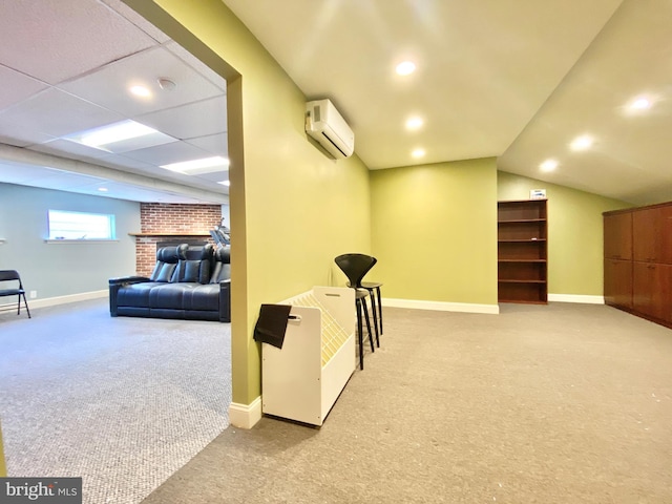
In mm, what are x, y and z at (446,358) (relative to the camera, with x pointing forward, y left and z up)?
(2521, -1021, -982)

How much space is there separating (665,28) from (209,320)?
200 inches

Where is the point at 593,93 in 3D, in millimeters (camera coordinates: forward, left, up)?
(2391, -2253, 1381)

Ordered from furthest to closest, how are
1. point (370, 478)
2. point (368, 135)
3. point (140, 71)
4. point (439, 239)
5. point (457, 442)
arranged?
point (439, 239) > point (368, 135) > point (140, 71) > point (457, 442) > point (370, 478)

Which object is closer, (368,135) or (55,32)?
(55,32)

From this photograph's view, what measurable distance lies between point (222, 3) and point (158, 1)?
456 millimetres

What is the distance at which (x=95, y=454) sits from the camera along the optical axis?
4.61ft

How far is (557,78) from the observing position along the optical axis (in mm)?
2068

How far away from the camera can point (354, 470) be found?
1.28 m

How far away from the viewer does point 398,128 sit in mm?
3031

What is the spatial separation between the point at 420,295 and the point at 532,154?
2.62 m

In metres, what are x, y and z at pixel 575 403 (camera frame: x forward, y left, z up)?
(1.79, -1.57, -0.99)

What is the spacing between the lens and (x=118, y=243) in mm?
6227

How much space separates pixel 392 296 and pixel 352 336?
2.60m

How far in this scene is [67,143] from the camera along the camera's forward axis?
3135 mm

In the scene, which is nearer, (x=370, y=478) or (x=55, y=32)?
(x=370, y=478)

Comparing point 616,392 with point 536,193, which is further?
point 536,193

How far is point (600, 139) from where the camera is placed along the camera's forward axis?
3.05 m

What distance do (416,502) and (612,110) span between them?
3522mm

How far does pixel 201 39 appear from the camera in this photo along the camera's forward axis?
1.32 metres

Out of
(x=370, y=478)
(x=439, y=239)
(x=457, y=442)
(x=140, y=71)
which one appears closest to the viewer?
(x=370, y=478)

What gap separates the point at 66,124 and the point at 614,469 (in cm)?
469

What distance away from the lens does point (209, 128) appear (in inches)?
112
